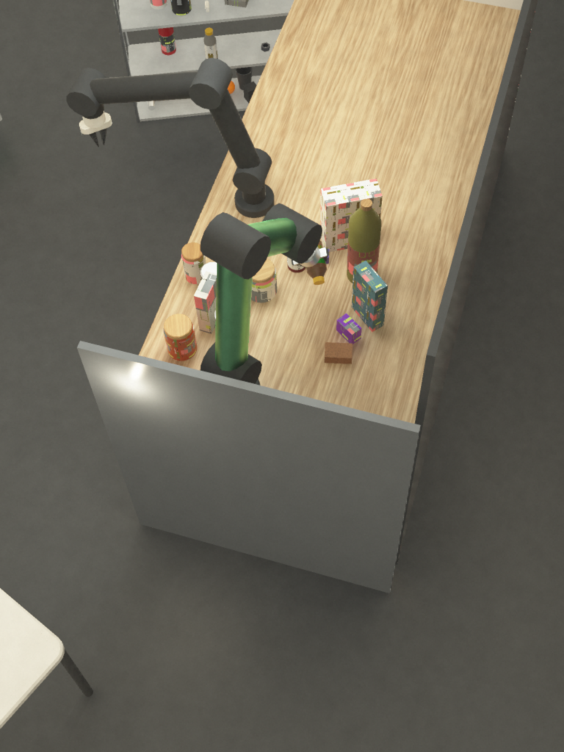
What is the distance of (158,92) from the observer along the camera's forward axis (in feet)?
9.308

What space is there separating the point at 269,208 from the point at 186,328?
549 mm

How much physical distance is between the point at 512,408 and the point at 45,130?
218.9cm

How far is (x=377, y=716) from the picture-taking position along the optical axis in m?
3.036

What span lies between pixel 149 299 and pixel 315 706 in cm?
156.9

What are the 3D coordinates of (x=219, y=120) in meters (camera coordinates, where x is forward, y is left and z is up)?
(2.859, 0.169, 0.695)

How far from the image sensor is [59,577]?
3280mm

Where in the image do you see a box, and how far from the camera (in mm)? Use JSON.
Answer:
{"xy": [206, 302], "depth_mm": 2803}

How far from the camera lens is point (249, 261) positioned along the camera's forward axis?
232.2 cm

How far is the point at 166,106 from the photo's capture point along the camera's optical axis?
4.311 metres

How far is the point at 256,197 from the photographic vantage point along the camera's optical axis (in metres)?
3.098

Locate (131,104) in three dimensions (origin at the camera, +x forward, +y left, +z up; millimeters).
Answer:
(4338, 621, 1121)

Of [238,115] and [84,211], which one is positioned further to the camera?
[84,211]

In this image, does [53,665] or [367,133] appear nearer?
[53,665]

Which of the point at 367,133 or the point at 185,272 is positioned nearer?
the point at 185,272

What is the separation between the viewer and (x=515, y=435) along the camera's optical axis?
349.5cm

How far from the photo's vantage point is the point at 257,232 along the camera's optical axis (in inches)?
91.55

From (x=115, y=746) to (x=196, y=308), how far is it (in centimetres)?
128.2
